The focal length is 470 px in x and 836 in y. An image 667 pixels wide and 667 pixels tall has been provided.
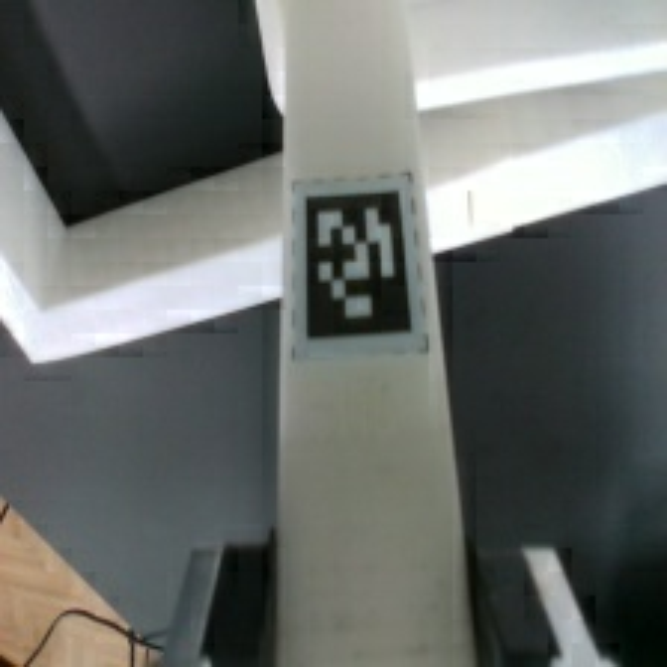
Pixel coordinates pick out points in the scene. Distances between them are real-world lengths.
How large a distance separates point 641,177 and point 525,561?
137 mm

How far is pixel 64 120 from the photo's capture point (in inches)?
8.00

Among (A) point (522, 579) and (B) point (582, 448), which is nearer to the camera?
(A) point (522, 579)

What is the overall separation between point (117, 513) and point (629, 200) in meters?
0.361

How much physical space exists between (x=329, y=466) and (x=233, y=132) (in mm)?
145

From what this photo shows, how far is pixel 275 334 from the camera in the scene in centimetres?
26.8

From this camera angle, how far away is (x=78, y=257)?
0.723 feet

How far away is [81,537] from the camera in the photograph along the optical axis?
391mm

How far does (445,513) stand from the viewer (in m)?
0.079

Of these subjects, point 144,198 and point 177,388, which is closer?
point 144,198

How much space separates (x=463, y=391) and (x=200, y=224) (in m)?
0.166

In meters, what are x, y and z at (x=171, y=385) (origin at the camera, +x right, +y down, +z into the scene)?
(-0.103, 0.020, 0.290)

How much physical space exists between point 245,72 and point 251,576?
0.142 meters

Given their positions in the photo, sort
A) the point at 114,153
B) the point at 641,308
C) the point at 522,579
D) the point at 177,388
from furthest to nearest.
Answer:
the point at 177,388 → the point at 641,308 → the point at 114,153 → the point at 522,579

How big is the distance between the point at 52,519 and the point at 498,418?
344 millimetres

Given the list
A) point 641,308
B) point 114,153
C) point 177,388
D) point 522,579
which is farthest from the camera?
point 177,388

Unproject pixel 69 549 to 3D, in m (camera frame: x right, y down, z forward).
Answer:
(-0.229, 0.106, 0.403)

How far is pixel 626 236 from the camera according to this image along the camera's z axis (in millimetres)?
230

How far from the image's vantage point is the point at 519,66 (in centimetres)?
16.7

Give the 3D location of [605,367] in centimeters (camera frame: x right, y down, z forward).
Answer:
(15.6, 1.3, 27.6)

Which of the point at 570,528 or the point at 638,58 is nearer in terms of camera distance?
the point at 638,58

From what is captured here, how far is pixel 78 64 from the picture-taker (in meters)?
0.190

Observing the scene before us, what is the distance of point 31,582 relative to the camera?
2400 millimetres
